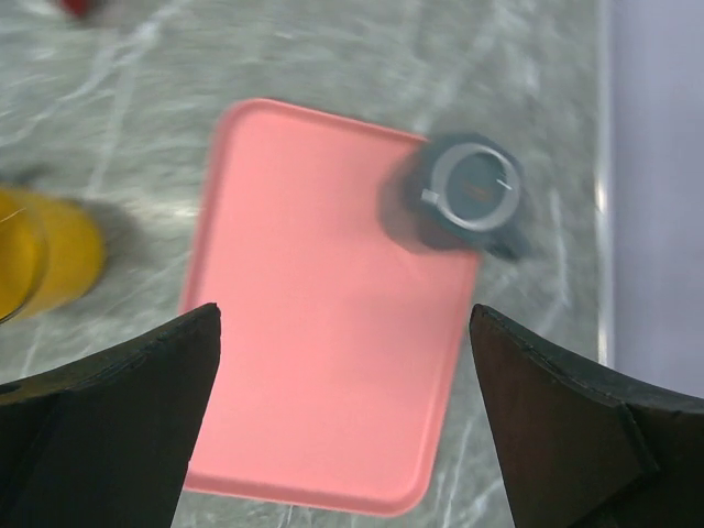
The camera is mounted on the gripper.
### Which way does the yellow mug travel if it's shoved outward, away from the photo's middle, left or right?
Left

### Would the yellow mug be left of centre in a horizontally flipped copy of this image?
No

